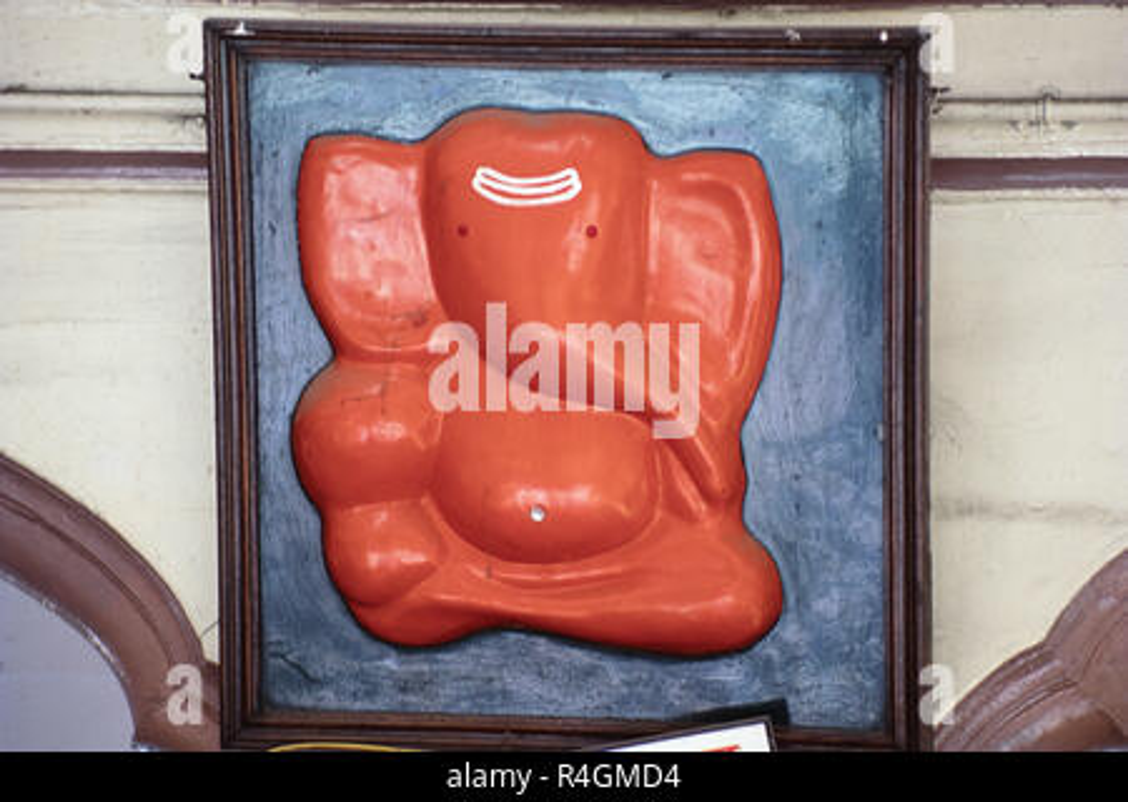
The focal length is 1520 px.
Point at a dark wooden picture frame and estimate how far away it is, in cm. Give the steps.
Location: (567, 51)
Endpoints: (216, 422), (923, 286)
Apparent size = sqrt((923 - 216)^2 + (422 - 286)^2) = 720 px
Real size: about 81.6 cm
Depth = focal length * real size / apparent size = 1520 * 81.6 / 720 = 172.3 cm
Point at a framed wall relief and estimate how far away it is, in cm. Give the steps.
Location: (567, 382)
Endpoints: (256, 21), (873, 748)
Apparent size = sqrt((873 - 256)^2 + (748 - 21)^2) = 954 px
Real size: about 108.6 cm
Depth = focal length * real size / apparent size = 1520 * 108.6 / 954 = 173.0 cm
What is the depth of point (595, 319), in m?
1.717
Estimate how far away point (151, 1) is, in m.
1.845
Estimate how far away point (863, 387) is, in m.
1.742
